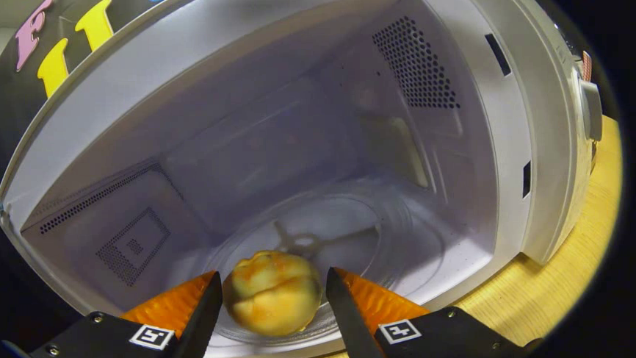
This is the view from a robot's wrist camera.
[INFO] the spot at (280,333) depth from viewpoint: 4 inches.
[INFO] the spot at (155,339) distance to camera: 2 inches.
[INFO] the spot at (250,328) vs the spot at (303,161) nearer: The spot at (250,328).
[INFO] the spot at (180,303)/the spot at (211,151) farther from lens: The spot at (211,151).
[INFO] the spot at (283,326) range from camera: 4 inches.
